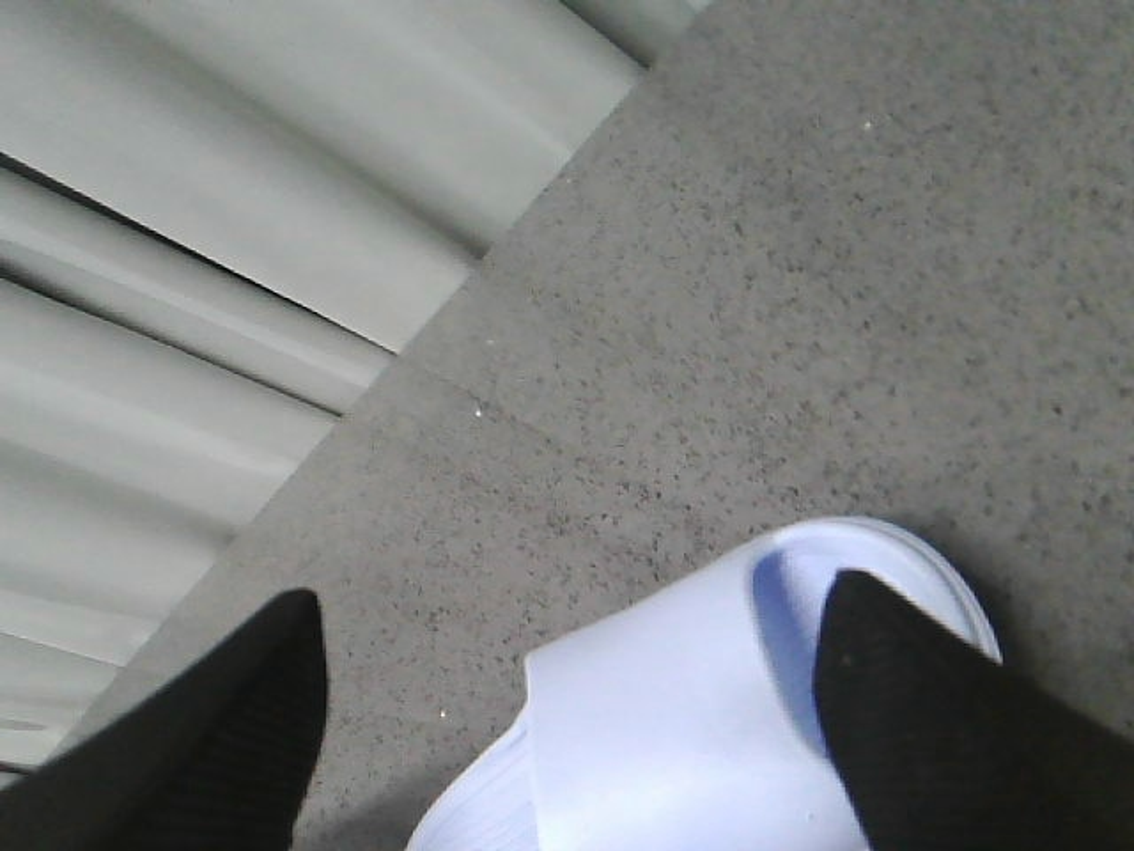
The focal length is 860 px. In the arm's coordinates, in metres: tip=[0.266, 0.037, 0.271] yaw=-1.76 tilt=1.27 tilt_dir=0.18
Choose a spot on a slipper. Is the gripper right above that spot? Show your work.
Slipper: pixel (667, 734)
Where the gripper would land: (1109, 837)
Offset right in the image ~ -0.079 m
Offset up in the image ~ 0.037 m
Image right, in the arm's axes = (cos(yaw), sin(yaw)) = (cos(-1.76), sin(-1.76)) = (-0.188, -0.982)
Image up, in the arm's axes = (-sin(yaw), cos(yaw)) = (0.982, -0.188)
Move = offset right * image right + offset up * image up = -0.079 * (-0.188, -0.982) + 0.037 * (0.982, -0.188) = (0.051, 0.071) m
New position = tip + move = (0.266, 0.037) + (0.051, 0.071) = (0.317, 0.108) m
Length of the move = sqrt(0.051**2 + 0.071**2) = 0.087 m
Lined up (within 0.02 m)? 0.087 >= 0.02, so no
